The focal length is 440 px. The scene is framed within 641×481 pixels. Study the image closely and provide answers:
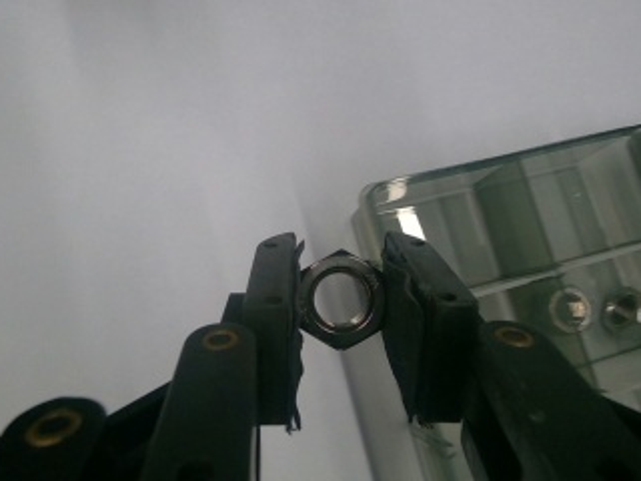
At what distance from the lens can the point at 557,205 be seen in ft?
0.73

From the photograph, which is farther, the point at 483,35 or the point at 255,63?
the point at 483,35

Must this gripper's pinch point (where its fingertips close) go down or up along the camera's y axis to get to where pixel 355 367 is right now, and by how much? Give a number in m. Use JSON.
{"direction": "down", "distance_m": 0.050}

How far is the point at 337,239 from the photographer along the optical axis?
20.2cm

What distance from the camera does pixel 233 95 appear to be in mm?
208

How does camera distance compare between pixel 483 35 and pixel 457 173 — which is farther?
pixel 483 35

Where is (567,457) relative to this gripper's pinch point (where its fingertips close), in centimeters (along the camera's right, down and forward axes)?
(2.2, 1.6, -6.6)

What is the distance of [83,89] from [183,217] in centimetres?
7.7

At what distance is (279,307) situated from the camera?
2.90 inches

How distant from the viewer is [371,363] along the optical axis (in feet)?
0.64

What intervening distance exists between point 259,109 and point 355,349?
121 millimetres

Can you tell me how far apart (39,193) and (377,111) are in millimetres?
161

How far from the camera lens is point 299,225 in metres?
0.20

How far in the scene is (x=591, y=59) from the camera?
0.24 metres

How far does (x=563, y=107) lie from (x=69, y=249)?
0.25 metres

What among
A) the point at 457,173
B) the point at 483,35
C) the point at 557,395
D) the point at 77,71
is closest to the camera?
the point at 557,395

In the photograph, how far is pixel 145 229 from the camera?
19.0 cm

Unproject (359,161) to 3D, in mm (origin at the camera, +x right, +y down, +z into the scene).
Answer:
(19, -38, 211)

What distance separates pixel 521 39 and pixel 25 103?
0.25 m

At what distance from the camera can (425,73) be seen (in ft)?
0.74

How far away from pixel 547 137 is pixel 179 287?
198mm

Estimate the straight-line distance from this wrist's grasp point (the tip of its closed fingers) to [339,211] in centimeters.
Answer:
9.5

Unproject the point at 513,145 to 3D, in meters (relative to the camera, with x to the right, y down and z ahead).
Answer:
(0.098, -0.048, 0.225)

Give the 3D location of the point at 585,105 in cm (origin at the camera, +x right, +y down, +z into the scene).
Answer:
(14.1, -7.2, 23.7)

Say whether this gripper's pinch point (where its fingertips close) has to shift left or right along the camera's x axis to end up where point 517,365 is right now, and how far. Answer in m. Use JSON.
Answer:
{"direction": "right", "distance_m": 0.024}

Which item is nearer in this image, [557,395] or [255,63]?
[557,395]

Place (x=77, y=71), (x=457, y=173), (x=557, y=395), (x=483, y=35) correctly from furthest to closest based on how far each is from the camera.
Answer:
(x=483, y=35)
(x=77, y=71)
(x=457, y=173)
(x=557, y=395)
